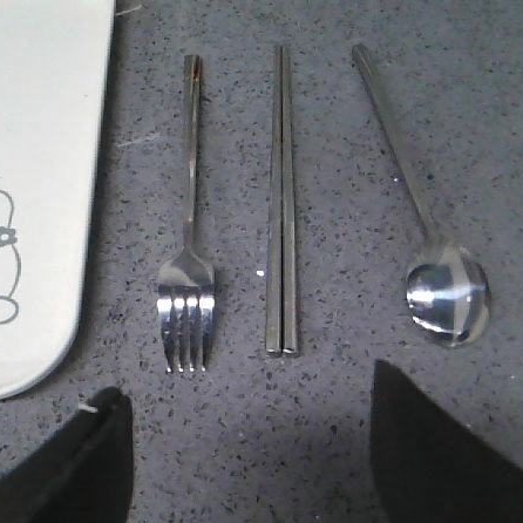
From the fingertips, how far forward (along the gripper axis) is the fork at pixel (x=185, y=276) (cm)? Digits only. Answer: 14.0
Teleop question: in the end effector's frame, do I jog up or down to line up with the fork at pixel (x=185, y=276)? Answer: down
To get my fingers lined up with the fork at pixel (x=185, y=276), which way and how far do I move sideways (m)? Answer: 0.030 to the left
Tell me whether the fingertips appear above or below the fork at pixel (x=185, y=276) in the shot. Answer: below
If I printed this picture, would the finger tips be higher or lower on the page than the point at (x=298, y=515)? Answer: higher
